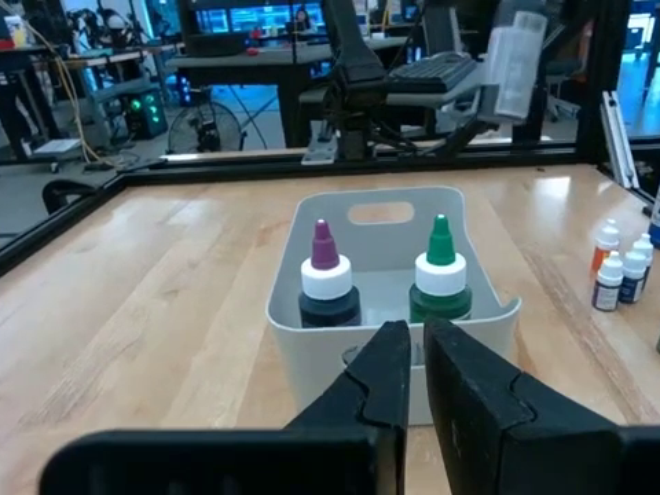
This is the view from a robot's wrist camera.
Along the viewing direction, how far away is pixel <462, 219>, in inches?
14.6 in
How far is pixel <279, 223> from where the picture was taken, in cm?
55.2 cm
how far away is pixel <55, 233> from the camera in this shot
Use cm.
57.6 cm
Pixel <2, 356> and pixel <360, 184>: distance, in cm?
44.6 cm
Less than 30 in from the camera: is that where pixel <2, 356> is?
yep
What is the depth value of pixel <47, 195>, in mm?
672 mm
